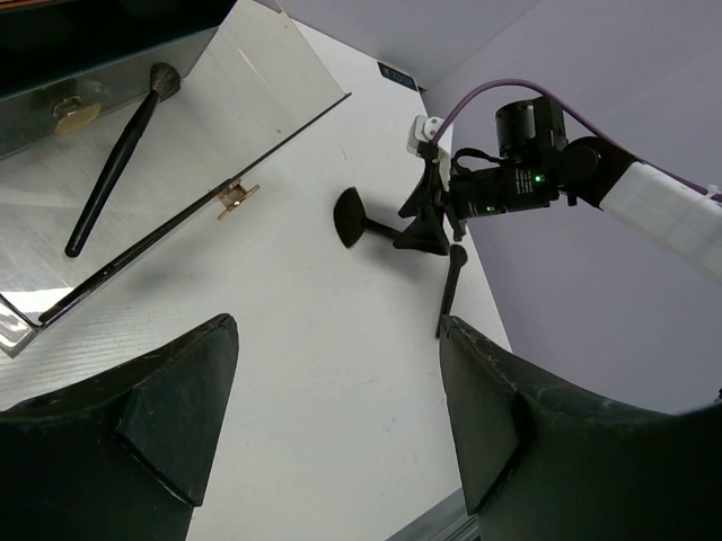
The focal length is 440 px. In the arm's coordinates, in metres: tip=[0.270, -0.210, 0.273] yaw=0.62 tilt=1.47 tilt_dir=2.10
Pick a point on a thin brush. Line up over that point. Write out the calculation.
Thin brush: pixel (164, 76)
Going straight down, the gripper lands at: (96, 436)
Offset right in the image ≈ -0.055 m (measured in the arm's xy plane; from this camera angle, the point appears right of the landing spot)
Offset up in the image ≈ 0.240 m
Image right, in the arm's axes = (cos(yaw), sin(yaw)) = (cos(0.62), sin(0.62)) = (0.814, 0.581)
Image up, in the arm's axes = (-sin(yaw), cos(yaw)) = (-0.581, 0.814)
Move = offset right × image right + offset up × image up = -0.055 × (0.814, 0.581) + 0.240 × (-0.581, 0.814) = (-0.184, 0.163) m
New position = tip + move = (0.270, -0.210) + (-0.184, 0.163) = (0.086, -0.047) m
Distance to move = √((-0.184)² + 0.163²) = 0.246 m
Lined up to begin with (within 0.02 m)? 0.246 ≥ 0.02, so no
